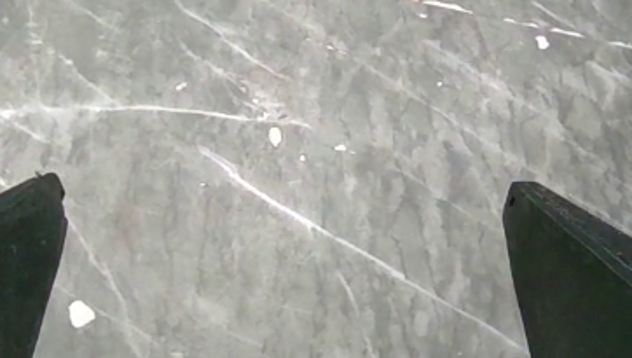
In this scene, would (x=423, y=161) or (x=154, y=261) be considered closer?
(x=154, y=261)

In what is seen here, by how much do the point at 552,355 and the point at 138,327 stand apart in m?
0.204

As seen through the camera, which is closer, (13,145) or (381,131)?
(13,145)

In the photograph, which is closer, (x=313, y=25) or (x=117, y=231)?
(x=117, y=231)

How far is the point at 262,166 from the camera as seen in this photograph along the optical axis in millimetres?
324

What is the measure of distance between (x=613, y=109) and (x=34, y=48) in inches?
10.60

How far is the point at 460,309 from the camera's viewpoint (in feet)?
1.045

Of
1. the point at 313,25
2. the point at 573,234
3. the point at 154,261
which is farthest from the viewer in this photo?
the point at 313,25

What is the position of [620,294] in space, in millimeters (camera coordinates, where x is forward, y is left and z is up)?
(95, -38, -14)

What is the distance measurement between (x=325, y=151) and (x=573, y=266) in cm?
22.2

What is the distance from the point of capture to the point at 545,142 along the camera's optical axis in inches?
13.79

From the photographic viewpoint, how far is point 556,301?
12.1cm

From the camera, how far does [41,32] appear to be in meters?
0.327

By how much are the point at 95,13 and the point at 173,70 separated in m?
0.045

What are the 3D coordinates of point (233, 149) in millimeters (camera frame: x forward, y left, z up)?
(324, 36, 13)

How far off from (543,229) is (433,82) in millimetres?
231

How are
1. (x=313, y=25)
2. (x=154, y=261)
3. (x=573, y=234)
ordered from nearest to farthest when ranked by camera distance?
1. (x=573, y=234)
2. (x=154, y=261)
3. (x=313, y=25)

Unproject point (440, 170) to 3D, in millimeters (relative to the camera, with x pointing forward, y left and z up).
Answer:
(337, -55, 4)

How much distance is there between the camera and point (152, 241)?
306 mm

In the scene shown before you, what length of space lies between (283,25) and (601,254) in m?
0.262

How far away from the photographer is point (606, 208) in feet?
1.131

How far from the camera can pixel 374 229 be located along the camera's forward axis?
323 millimetres

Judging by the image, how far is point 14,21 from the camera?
0.326 m
